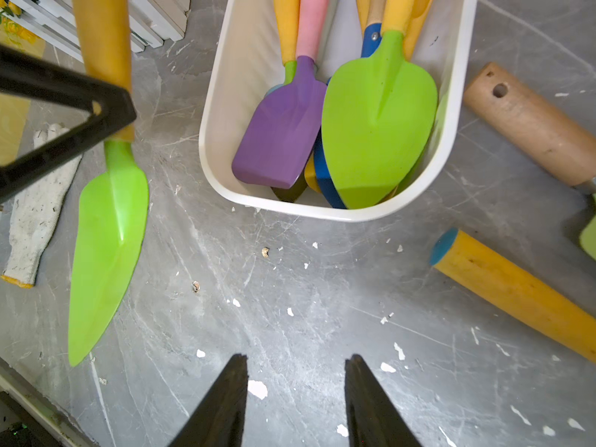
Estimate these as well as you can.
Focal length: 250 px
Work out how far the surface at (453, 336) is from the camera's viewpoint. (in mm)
169 millimetres.
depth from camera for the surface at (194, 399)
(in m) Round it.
0.23 metres.
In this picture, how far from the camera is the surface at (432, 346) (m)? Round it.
0.17 metres.
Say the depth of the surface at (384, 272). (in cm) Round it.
19 centimetres.
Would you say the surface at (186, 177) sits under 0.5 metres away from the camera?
Yes.
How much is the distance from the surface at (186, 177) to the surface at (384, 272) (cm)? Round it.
22 centimetres.
